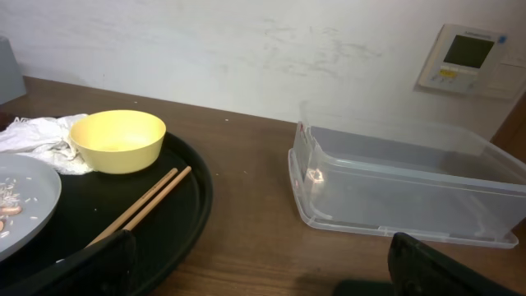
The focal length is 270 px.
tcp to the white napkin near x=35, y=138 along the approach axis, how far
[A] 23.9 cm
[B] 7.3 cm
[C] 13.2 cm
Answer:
A
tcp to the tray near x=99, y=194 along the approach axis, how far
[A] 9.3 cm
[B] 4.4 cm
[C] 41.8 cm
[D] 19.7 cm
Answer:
D
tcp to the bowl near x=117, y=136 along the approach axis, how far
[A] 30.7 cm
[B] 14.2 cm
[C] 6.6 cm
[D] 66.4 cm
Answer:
A
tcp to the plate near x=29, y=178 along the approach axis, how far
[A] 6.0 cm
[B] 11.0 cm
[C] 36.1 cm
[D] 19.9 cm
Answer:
D
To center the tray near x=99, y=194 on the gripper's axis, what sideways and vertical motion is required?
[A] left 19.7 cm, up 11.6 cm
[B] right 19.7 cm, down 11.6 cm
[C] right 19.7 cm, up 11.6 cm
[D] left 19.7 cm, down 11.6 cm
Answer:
D
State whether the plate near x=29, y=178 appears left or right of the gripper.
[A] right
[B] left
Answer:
B
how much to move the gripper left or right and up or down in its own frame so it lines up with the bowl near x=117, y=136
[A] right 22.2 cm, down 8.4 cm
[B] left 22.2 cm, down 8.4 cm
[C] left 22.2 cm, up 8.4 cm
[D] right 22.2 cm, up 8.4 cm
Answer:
B
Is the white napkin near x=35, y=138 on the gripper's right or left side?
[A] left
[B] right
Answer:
A
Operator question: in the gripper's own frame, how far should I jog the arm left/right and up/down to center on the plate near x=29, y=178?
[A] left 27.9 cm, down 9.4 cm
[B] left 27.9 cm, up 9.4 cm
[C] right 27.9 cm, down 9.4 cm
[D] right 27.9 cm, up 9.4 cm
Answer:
A
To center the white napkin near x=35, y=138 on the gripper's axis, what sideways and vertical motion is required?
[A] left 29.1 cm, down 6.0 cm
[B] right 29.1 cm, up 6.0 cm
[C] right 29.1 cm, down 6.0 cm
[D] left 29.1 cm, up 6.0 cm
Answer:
A
